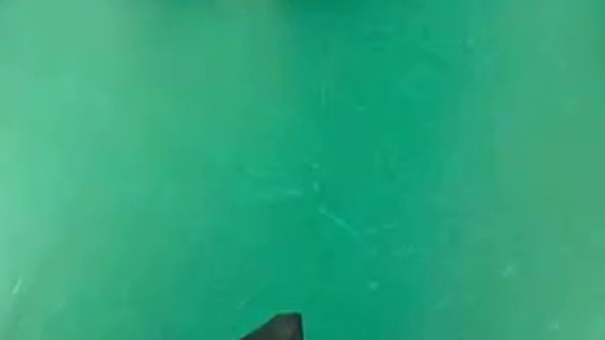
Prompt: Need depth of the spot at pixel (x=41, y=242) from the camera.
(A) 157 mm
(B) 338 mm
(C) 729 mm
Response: (B) 338 mm

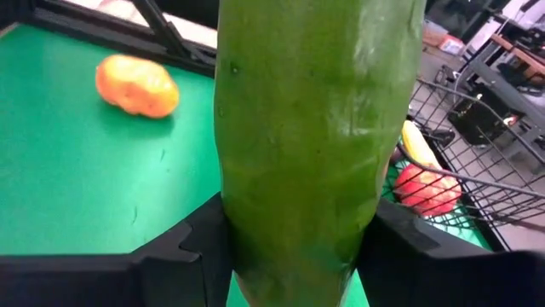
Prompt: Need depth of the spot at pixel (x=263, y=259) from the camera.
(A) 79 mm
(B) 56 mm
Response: (A) 79 mm

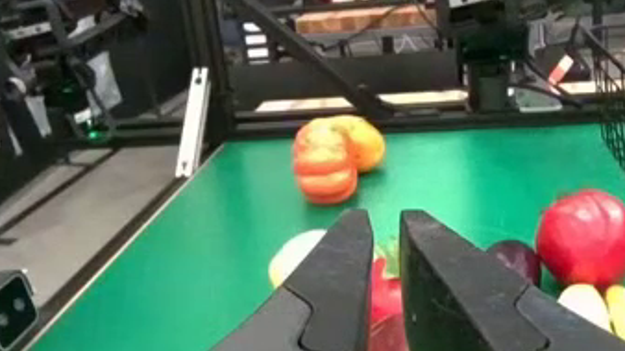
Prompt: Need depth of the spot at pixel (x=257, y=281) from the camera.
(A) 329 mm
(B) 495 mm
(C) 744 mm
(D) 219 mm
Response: (B) 495 mm

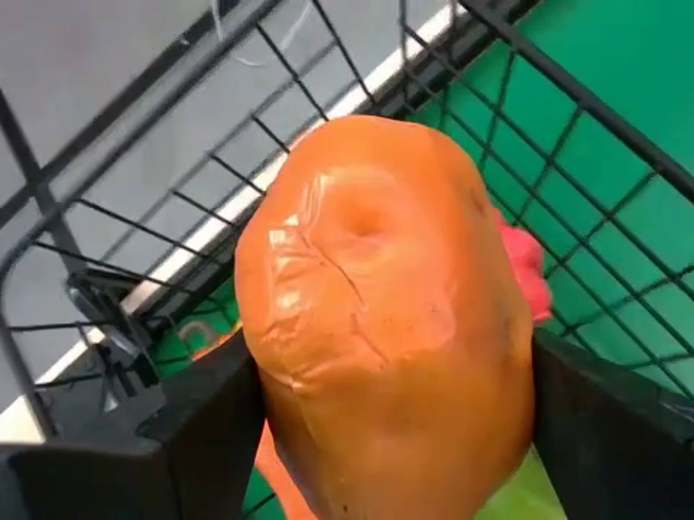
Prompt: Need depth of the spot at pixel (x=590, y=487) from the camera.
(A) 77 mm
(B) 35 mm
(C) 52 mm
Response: (A) 77 mm

